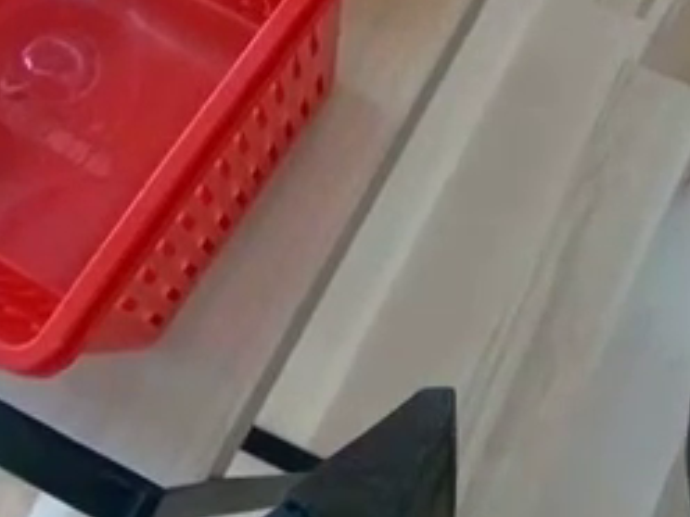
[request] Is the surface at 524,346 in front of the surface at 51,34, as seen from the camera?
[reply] nope
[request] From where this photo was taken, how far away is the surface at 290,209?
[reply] 24.2 cm
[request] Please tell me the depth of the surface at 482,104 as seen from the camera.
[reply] 40.3 cm
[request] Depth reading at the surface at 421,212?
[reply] 39.3 cm
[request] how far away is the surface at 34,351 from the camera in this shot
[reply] 17.5 cm
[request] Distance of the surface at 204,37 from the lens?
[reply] 25.8 cm
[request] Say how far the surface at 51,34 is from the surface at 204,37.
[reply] 4.3 cm
